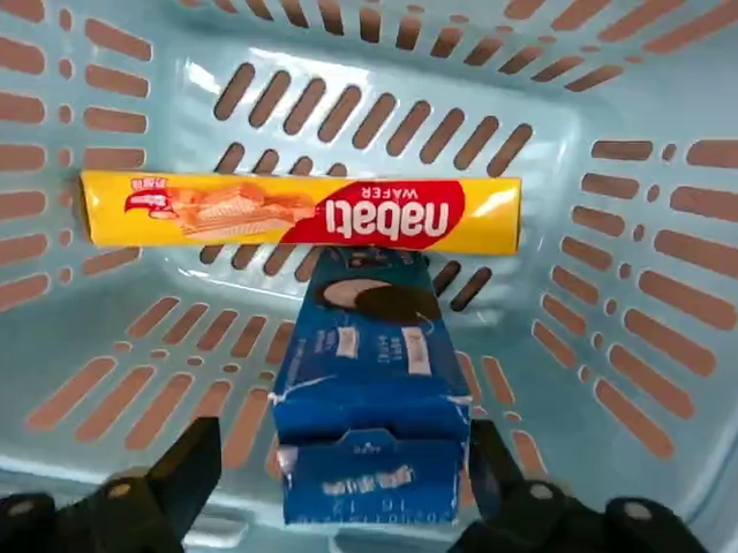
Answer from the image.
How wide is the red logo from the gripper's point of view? roughly 27 millimeters
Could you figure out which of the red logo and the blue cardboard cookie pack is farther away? the red logo
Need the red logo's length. roughly 65 millimeters
